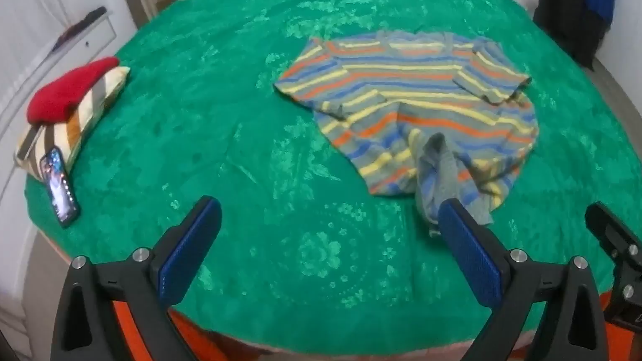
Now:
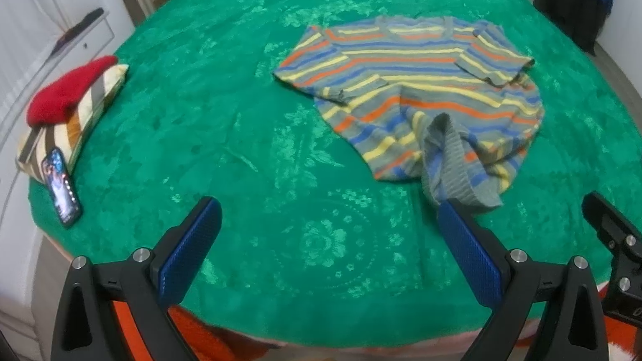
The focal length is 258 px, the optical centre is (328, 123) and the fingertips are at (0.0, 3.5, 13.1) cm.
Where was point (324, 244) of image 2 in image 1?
[320, 256]
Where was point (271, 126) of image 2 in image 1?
[271, 138]
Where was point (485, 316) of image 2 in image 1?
[484, 318]
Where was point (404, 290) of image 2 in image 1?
[395, 302]
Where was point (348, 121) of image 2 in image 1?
[346, 136]
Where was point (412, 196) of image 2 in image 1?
[405, 212]
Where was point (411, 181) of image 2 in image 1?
[405, 197]
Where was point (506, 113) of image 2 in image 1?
[501, 132]
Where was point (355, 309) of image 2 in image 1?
[349, 319]
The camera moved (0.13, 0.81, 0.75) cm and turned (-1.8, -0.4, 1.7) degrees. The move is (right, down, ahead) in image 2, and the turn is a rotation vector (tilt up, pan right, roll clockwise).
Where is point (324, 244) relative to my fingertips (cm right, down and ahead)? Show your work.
In image 1: (320, 256)
Lens distortion: too large to triangulate
Estimated depth ≈ 23.0 cm
Right of the camera ≈ -0.3 cm
Down from the camera ≈ 11.7 cm
Offset = (right, down, depth) − fingertips = (-0.3, 11.7, 23.0) − (0.0, 3.5, 13.1) = (-0.3, 8.2, 9.9) cm
Between the fingers? no
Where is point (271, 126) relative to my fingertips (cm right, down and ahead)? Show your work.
In image 1: (271, 138)
Lens distortion: small
With the camera's turn undone = (271, 138) rotated by (1.8, 0.4, -1.7) degrees = (273, 132)
Parallax in y = 132 − 126 = 6 px, too small to triangulate
Estimated depth ≈ 34.1 cm
Right of the camera = (x − centre x) × depth ÷ focal length = (271 − 328) × 34.1 ÷ 258 = -7.5 cm
Down from the camera = (y − centre y) × depth ÷ focal length = (126 − 123) × 34.1 ÷ 258 = 0.4 cm
Offset = (right, down, depth) − fingertips = (-7.5, 0.4, 34.1) − (0.0, 3.5, 13.1) = (-7.5, -3.1, 21.0) cm
Between the fingers? no
